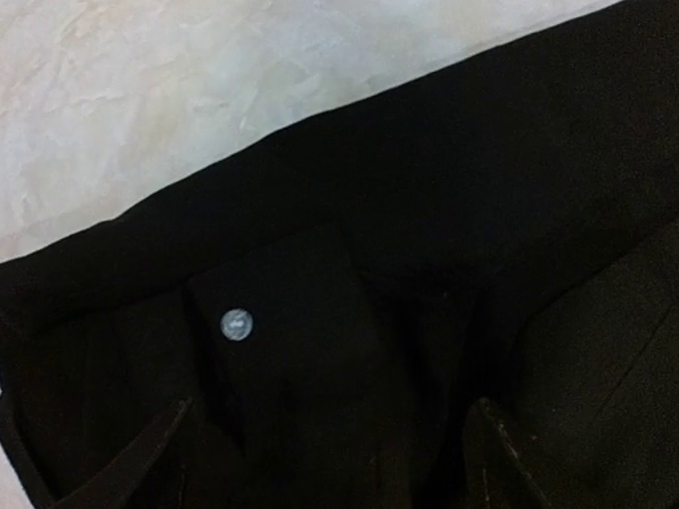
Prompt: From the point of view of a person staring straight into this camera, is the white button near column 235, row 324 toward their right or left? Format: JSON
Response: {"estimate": "right"}

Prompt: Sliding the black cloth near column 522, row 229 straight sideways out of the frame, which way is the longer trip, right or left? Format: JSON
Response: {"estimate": "left"}

